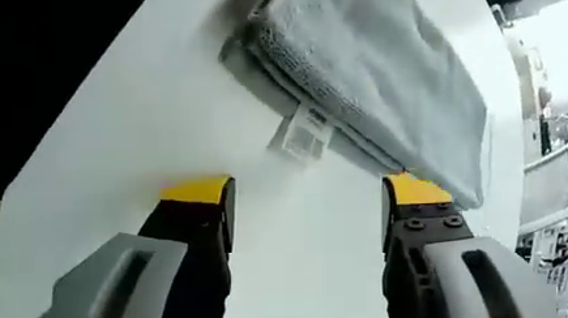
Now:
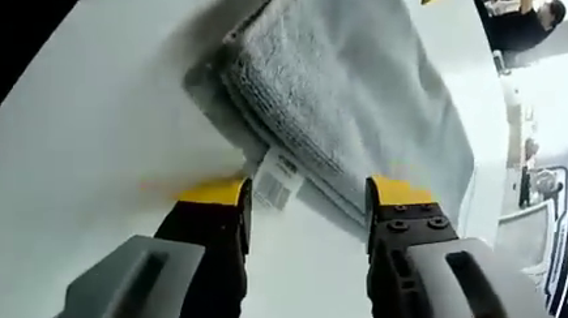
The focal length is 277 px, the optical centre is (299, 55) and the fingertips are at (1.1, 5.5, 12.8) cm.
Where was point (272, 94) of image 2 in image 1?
[297, 52]
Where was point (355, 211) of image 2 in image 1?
[381, 153]
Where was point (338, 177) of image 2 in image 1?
[362, 120]
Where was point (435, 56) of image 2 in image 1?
[431, 13]
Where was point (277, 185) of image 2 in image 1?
[310, 137]
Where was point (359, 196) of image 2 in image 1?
[382, 138]
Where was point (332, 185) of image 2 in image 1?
[358, 130]
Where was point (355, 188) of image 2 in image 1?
[378, 130]
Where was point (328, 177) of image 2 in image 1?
[353, 122]
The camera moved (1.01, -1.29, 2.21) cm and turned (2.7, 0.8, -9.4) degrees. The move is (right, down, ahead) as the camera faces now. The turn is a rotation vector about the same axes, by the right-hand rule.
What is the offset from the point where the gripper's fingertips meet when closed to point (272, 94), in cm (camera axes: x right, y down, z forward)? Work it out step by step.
Same point in image 1: (297, 52)
Lens distortion: small
With the camera's turn undone = (297, 52) rotated by (-2.7, -0.8, 9.4) degrees = (293, 64)
Disparity in y = 64 - 94 = -30 px
Pixels from centre = 64 - 55 = 9 px
Depth = (focal length * move down - pixels from centre * move ahead) / disparity = (277 * (-1.29) - 9 * 2.21) / (-30) = (-357.33 - 19.89) / (-30) = -377.22 / (-30) = 12.6 cm
Right of the camera = (x - centre x) * depth / focal length = (272 - 299) * 12.6 / 277 = -1.2 cm
Down from the camera = (y - centre y) * depth / focal length = (94 - 55) * 12.6 / 277 = 1.8 cm
Offset = (right, down, depth) - fingertips = (-1.2, 1.8, 12.6) - (1.1, 5.5, 12.8) = (-2.3, -3.7, -0.2) cm
Between the fingers? no
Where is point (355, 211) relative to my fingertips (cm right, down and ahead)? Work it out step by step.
Same point in image 1: (381, 153)
Lens distortion: too large to triangulate
Estimated depth: about 16.2 cm
Right of the camera: about 3.8 cm
Down from the camera: about 10.5 cm
Offset = (right, down, depth) - fingertips = (3.8, 10.5, 16.2) - (1.1, 5.5, 12.8) = (2.7, 5.0, 3.4) cm
Between the fingers? no
